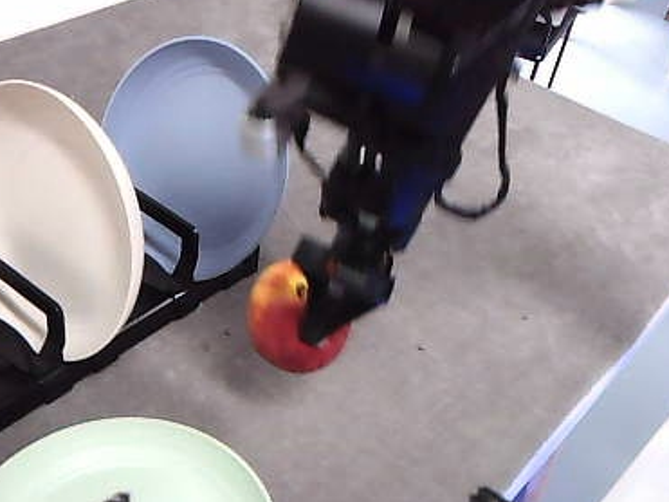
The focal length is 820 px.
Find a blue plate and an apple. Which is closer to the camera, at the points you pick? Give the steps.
Blue plate: pixel (186, 139), depth ≈ 70.7 cm
Apple: pixel (278, 297), depth ≈ 56.8 cm
Comparison: 56.8 < 70.7
Closer: apple
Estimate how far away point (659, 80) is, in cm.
284.0
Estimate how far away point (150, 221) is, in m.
0.713
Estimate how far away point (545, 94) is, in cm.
104.1
